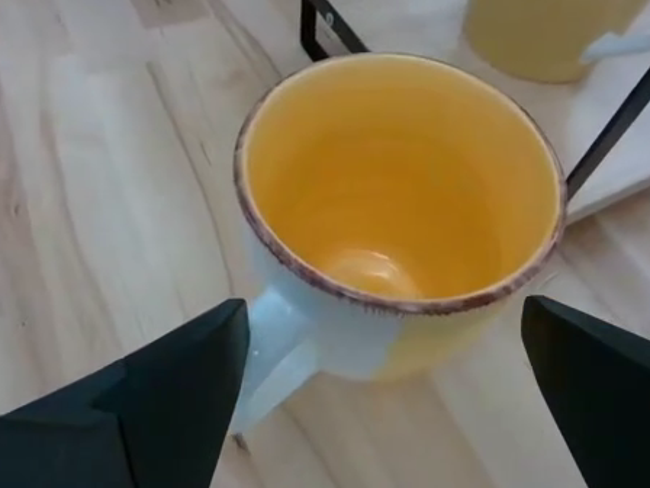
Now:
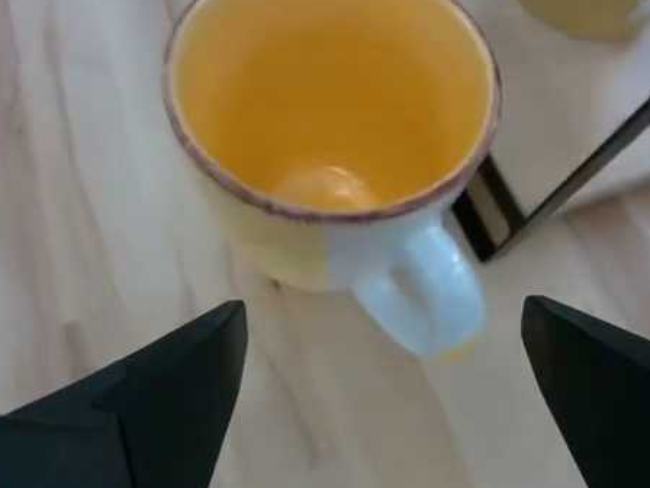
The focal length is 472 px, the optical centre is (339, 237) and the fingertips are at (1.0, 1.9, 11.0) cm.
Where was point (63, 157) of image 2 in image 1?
[62, 231]
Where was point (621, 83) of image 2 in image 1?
[580, 119]
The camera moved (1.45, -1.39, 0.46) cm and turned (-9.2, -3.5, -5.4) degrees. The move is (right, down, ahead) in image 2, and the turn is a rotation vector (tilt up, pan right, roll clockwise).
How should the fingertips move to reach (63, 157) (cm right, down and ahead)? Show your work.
In image 1: (62, 231)
Lens distortion: small
Corrected for the turn = (62, 231) rotated by (9.2, 3.5, 5.4) degrees = (100, 131)
Shift in x = 100 - 63 = 37 px
Pixels from centre = 100 - 339 = -239 px
Depth = (focal length · move right - pixels from centre · move ahead) / shift = (472 · 1.45 - (-239) · 0.46) / 37 = (684.4 - (-109.94)) / 37 = 794.34 / 37 = 21.5 cm
Right of the camera = (x - centre x) · depth / focal length = (63 - 339) · 21.5 / 472 = -12.6 cm
Down from the camera = (y - centre y) · depth / focal length = (157 - 237) · 21.5 / 472 = -3.6 cm
Offset = (right, down, depth) - fingertips = (-12.6, -3.6, 21.5) - (1.0, 1.9, 11.0) = (-13.6, -5.5, 10.5) cm
Between the fingers? no
